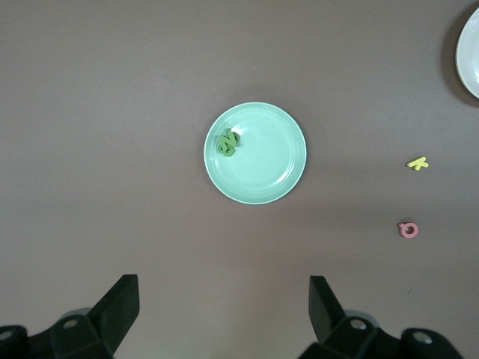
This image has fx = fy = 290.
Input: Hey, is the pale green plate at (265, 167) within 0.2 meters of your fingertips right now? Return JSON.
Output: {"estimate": false}
